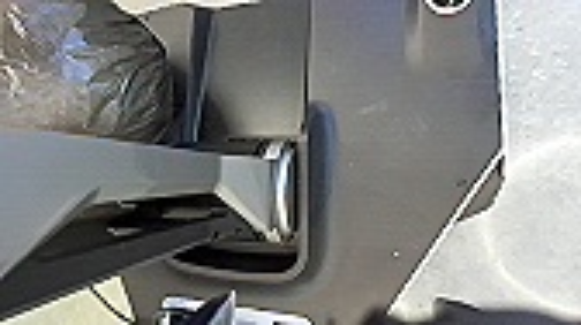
1. Depth of the spot at <74, 22> from the viewer?
About 0.294 m.
2. whats closer to the camera the spot at <32, 53> or the spot at <344, 302>
The closer one is the spot at <32, 53>.
3. Relative to the camera, is the spot at <351, 191> nearer than the spot at <185, 257>? (Y/N)
Y
